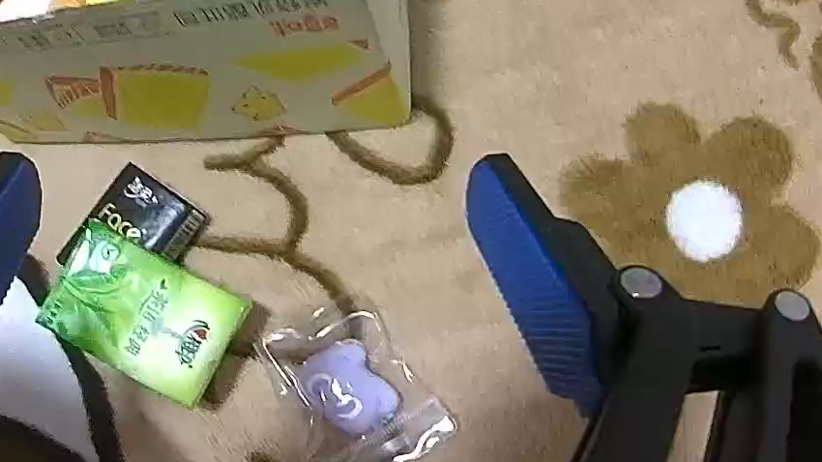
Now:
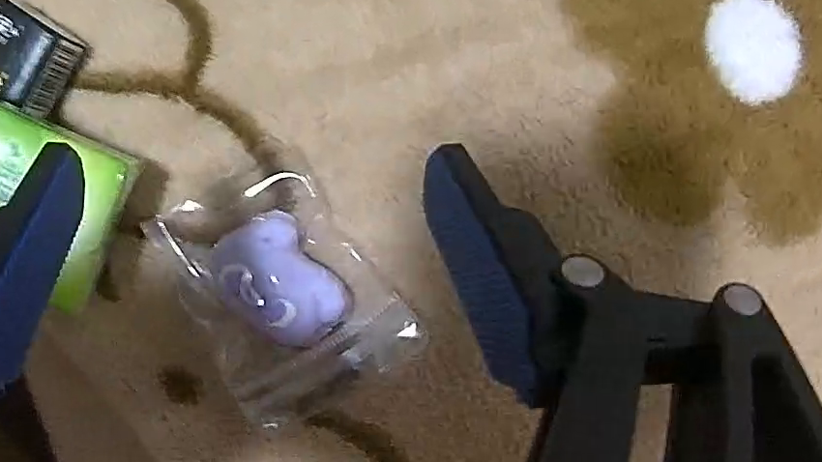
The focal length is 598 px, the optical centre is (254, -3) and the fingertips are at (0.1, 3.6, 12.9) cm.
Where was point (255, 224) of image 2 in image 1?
[335, 347]
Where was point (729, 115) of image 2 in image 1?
[682, 270]
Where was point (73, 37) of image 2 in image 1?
[199, 208]
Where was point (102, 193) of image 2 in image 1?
[222, 324]
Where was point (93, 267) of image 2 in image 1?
[207, 376]
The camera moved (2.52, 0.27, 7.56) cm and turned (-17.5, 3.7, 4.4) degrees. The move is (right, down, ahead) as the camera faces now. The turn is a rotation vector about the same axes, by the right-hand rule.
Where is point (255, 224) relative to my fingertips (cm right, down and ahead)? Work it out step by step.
In image 1: (335, 347)
Lens distortion: too large to triangulate
Estimated depth ≈ 16.5 cm
Right of the camera ≈ 0.0 cm
Down from the camera ≈ 6.6 cm
From the fingertips = (right, down, depth) − fingertips = (0.0, 6.6, 16.5) − (0.1, 3.6, 12.9) = (-0.1, 3.0, 3.6) cm
If I closed now, would that point be between the fingertips? no
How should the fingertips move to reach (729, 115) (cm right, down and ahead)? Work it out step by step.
In image 1: (682, 270)
Lens distortion: too large to triangulate
Estimated depth ≈ 12.9 cm
Right of the camera ≈ 13.7 cm
Down from the camera ≈ 3.4 cm
From the fingertips = (right, down, depth) − fingertips = (13.7, 3.4, 12.9) − (0.1, 3.6, 12.9) = (13.6, -0.2, 0.0) cm
If I closed now, would that point be between the fingertips? no
